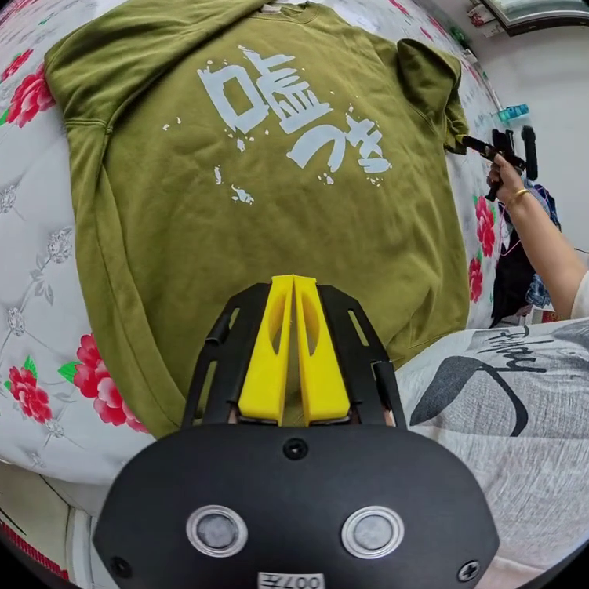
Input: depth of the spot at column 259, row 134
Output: about 196 mm
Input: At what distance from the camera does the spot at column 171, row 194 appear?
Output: about 171 mm
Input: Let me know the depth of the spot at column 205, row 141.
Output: about 174 mm
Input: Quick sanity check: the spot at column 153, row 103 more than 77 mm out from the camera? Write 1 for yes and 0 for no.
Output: 1
